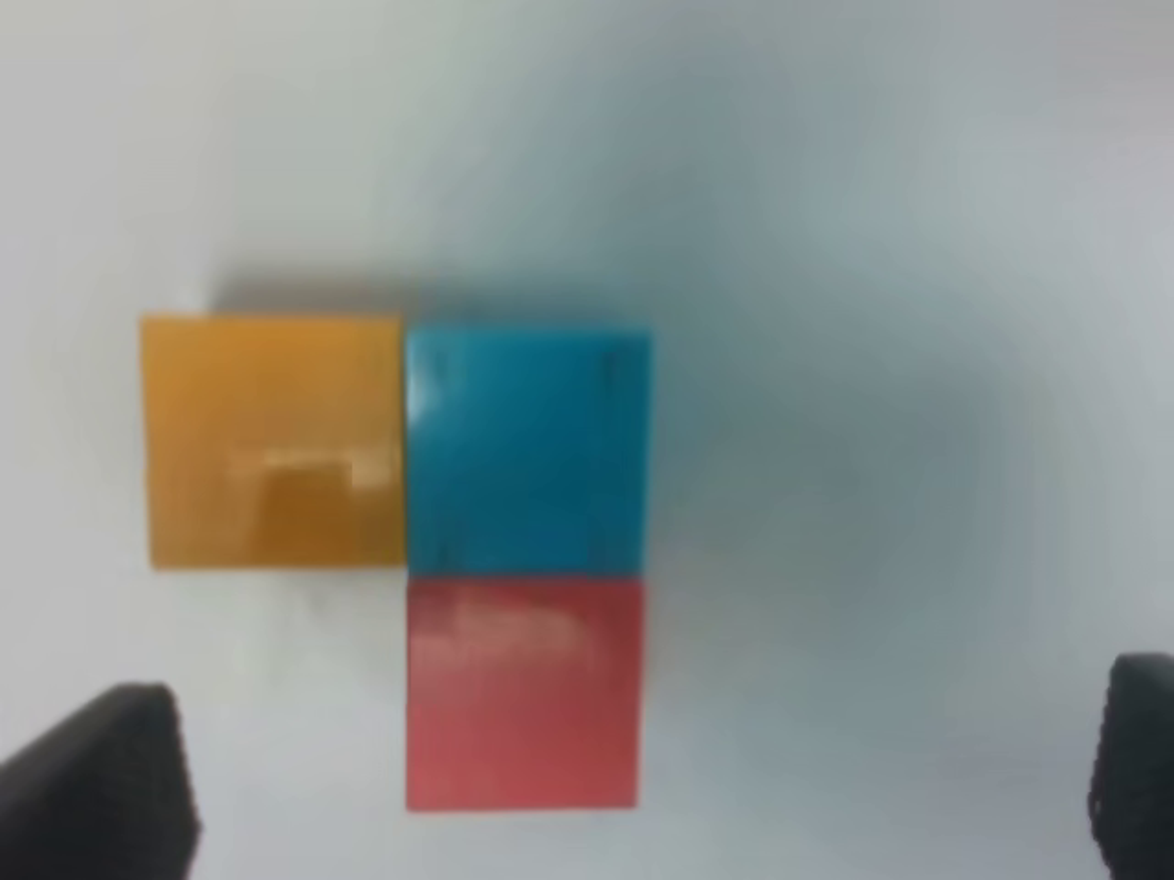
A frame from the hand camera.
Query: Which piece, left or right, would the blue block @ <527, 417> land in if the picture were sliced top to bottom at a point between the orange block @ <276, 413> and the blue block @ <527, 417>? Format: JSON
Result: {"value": "right"}
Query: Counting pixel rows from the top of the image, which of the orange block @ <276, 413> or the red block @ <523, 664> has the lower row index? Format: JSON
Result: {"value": "the orange block"}
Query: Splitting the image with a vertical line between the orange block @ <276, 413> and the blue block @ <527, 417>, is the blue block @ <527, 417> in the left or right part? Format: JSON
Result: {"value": "right"}
